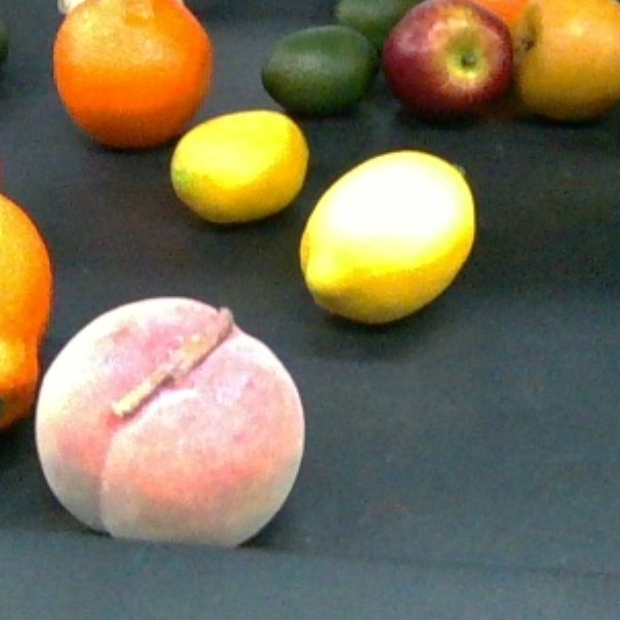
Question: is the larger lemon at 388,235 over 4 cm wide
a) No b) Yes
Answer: b) Yes

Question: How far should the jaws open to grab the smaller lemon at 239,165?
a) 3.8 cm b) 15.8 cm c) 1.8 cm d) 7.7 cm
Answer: d) 7.7 cm

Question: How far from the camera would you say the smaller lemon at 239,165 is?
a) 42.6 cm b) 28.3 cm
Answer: a) 42.6 cm

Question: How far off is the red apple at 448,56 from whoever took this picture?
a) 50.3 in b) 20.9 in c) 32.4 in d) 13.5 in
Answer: b) 20.9 in

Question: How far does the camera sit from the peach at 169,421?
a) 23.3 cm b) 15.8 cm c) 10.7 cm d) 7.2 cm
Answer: a) 23.3 cm

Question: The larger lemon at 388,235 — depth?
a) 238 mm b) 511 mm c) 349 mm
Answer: c) 349 mm

